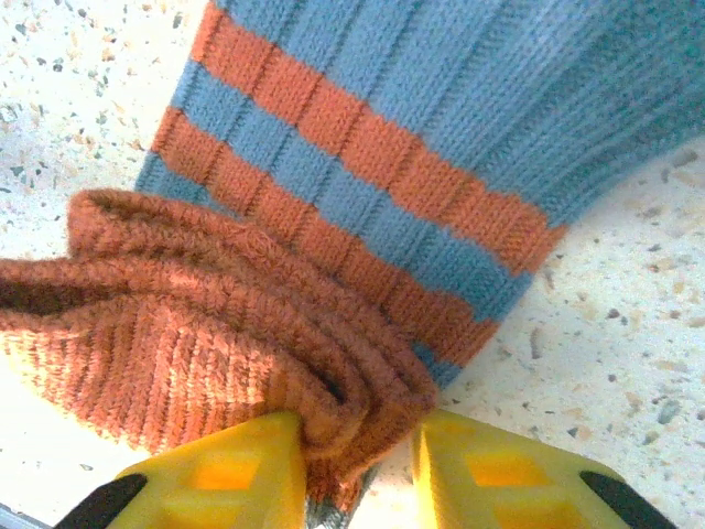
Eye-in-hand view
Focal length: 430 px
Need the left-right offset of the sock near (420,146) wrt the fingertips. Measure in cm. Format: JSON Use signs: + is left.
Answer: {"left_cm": -1.0}
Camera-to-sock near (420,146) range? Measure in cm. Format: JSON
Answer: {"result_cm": 7.4}
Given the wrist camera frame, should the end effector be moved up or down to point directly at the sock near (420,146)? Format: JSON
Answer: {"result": "up"}
